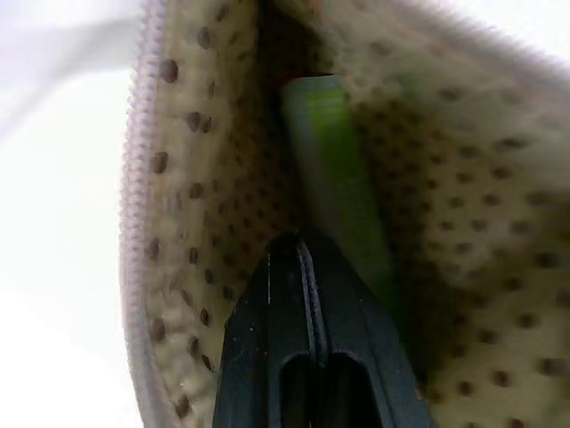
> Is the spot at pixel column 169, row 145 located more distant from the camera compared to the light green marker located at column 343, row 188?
no
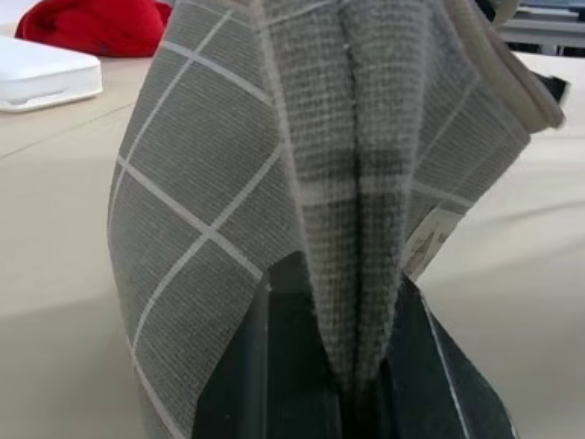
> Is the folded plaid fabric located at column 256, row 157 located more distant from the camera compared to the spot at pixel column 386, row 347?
yes
